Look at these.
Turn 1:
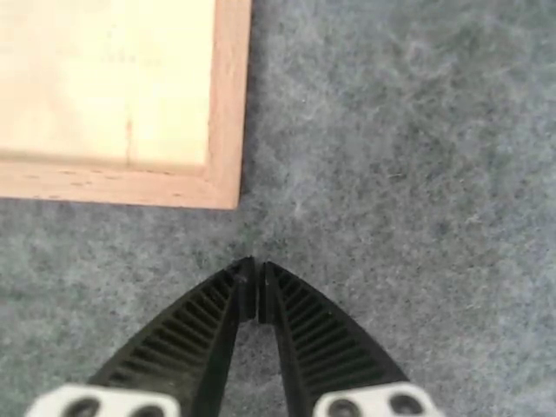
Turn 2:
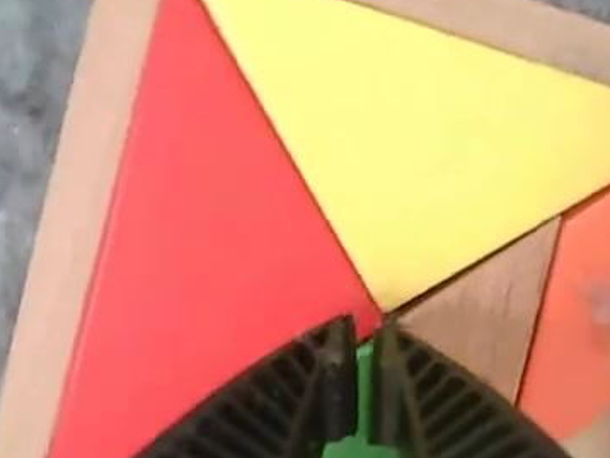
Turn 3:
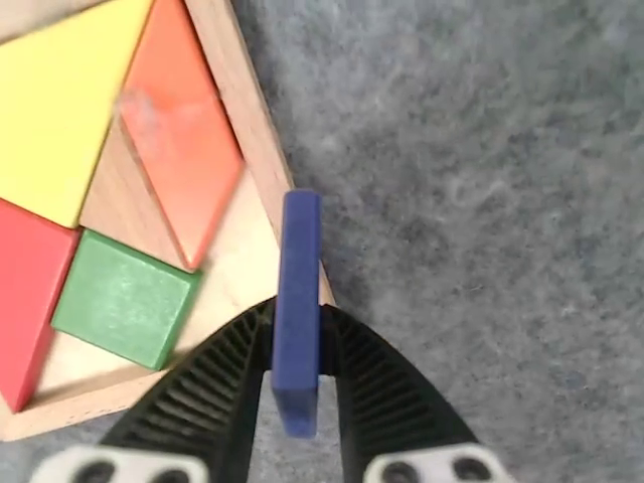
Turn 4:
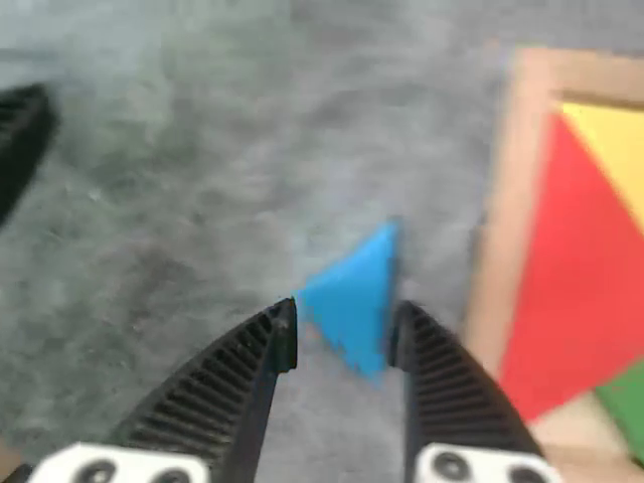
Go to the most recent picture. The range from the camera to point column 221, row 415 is 9 cm.
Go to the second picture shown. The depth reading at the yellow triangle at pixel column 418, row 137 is 14 cm.
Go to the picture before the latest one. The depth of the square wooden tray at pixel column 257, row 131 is 13 cm.
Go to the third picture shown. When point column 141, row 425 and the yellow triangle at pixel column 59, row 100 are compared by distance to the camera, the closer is point column 141, row 425.
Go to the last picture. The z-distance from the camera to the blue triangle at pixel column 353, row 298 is 14 cm.
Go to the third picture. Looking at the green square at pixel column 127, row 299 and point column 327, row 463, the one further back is point column 327, row 463.
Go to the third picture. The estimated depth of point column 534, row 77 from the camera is 13 cm.
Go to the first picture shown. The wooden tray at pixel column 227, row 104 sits 11 cm from the camera.
